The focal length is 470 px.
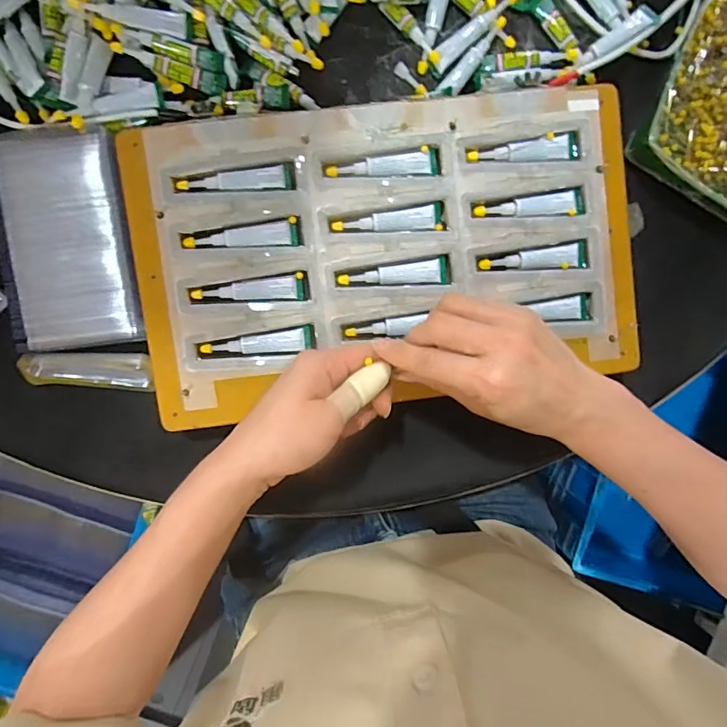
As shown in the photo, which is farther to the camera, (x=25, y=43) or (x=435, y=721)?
(x=25, y=43)

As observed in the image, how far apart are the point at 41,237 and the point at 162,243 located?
0.323ft

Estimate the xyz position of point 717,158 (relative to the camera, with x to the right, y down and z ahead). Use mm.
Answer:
(310, -180, 420)

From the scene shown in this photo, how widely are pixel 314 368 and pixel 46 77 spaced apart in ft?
1.04

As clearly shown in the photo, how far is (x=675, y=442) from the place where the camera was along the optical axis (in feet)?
0.97

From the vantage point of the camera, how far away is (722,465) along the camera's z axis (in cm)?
29.8

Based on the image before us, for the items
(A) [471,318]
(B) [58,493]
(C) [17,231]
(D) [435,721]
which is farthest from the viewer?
(B) [58,493]

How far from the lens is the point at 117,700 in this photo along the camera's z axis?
0.28 metres

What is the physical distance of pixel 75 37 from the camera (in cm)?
36.3

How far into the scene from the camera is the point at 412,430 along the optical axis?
1.376 feet

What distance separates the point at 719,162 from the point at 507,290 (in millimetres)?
236

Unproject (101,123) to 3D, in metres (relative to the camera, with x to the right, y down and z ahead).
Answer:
(-0.201, -0.184, 0.363)

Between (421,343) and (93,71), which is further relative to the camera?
(93,71)

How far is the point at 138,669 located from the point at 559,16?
0.57m

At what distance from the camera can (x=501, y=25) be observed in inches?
15.50

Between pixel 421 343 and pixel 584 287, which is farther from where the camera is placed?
pixel 584 287

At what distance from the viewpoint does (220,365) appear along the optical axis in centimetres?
36.7

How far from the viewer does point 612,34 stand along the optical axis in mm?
393

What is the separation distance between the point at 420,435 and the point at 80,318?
0.30 metres

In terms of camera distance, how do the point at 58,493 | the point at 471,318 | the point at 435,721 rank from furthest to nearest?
the point at 58,493 > the point at 471,318 > the point at 435,721

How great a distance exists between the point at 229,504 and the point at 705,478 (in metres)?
0.29

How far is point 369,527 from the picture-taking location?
0.44m

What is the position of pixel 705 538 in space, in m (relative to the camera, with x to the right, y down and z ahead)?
(0.216, 0.111, 0.301)
